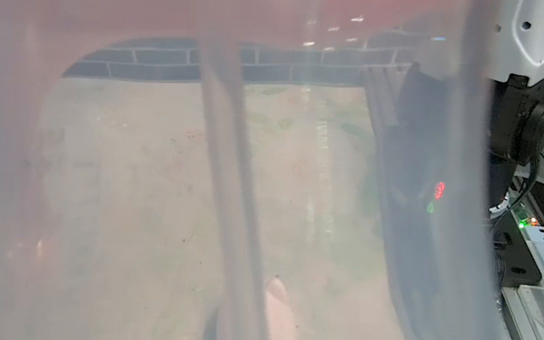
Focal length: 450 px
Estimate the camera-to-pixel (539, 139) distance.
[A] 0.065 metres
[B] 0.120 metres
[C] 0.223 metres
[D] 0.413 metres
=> D
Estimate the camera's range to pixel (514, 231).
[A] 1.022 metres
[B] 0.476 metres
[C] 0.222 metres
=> B
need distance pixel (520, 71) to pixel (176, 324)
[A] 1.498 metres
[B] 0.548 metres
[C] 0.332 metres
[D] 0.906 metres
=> C
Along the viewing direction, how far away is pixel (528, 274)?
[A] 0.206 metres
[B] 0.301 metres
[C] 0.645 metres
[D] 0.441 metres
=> D
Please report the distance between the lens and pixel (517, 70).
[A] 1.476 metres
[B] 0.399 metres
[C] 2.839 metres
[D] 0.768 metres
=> B
